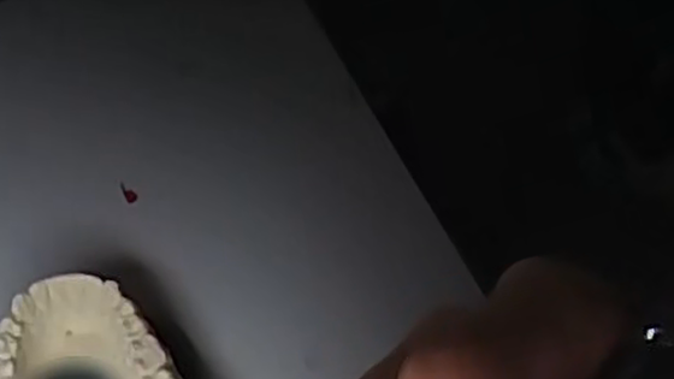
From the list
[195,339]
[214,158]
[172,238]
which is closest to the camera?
[195,339]

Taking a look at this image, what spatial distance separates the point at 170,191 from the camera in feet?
1.014

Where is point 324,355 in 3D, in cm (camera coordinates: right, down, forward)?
(-0.4, 5.2, 26.4)

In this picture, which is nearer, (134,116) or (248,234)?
(248,234)

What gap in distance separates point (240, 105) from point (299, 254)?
0.089m

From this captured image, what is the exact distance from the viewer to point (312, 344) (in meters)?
0.267

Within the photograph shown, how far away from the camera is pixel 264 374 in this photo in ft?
0.845

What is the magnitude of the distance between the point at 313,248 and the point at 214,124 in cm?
8.1

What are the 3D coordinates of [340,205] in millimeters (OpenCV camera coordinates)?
(1, 6, 309)

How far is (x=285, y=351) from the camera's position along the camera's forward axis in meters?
0.265

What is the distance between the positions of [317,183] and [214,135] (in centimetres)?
5.0

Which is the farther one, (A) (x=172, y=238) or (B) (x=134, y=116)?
(B) (x=134, y=116)

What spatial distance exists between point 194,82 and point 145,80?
22 millimetres

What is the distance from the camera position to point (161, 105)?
348 millimetres

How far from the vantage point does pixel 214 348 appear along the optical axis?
0.859 ft

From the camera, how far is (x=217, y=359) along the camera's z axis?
10.20 inches

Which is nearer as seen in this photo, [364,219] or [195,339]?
[195,339]

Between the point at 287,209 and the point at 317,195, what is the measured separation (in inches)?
0.53

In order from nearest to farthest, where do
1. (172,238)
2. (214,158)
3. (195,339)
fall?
(195,339) → (172,238) → (214,158)

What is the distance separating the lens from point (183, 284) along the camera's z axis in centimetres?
27.7

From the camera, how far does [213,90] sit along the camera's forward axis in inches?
14.16

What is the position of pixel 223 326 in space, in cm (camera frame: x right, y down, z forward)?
(-3.7, 4.4, 26.8)

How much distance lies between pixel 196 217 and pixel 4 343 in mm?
95
